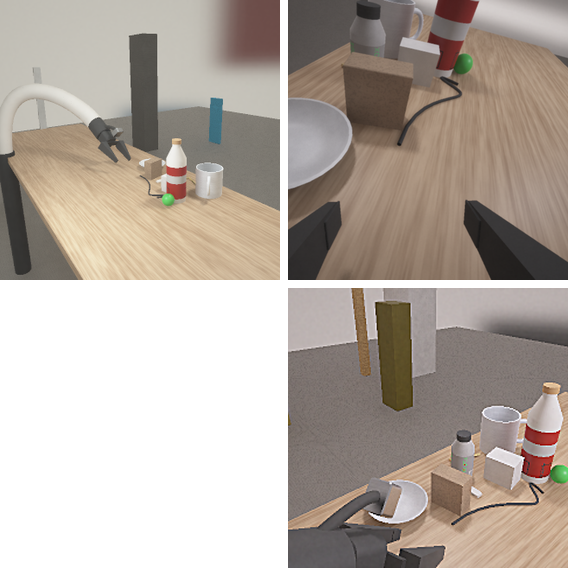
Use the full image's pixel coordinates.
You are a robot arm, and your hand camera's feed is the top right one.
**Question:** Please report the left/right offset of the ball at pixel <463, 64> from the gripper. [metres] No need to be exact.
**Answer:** Approximately 0.12 m to the right.

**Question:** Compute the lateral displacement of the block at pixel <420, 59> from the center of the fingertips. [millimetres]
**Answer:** It comes to 30 mm to the right.

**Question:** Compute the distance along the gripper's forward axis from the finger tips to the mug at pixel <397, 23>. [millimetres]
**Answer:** Approximately 268 mm.

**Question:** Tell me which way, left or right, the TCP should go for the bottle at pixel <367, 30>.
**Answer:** It's left for the bottle at pixel <367, 30>.

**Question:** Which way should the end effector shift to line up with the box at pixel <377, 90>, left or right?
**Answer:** The answer is left.

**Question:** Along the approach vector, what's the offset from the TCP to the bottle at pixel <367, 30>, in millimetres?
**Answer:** Estimated 154 mm.

